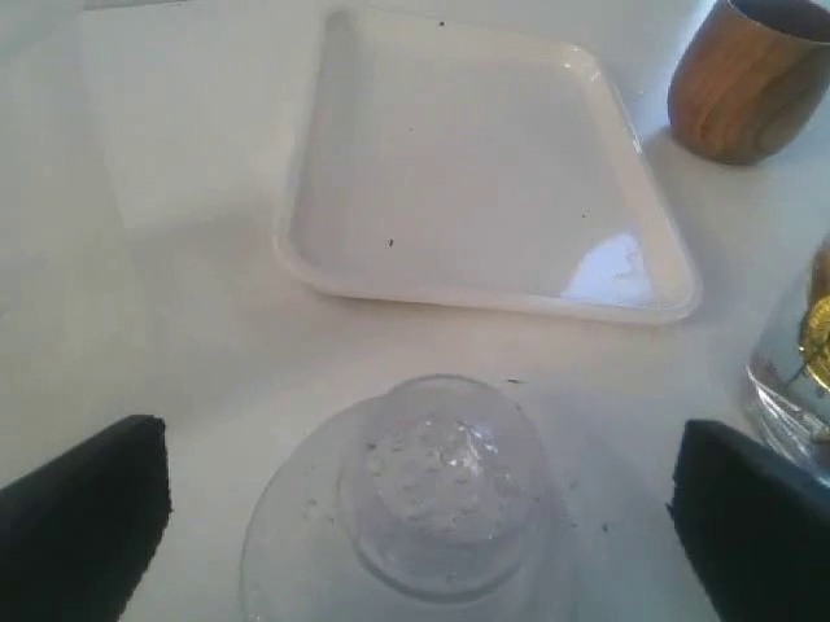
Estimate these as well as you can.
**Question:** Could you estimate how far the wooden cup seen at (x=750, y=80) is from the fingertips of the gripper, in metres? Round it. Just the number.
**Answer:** 0.30

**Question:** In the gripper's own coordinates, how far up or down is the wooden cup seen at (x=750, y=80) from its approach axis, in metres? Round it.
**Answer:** 0.05 up

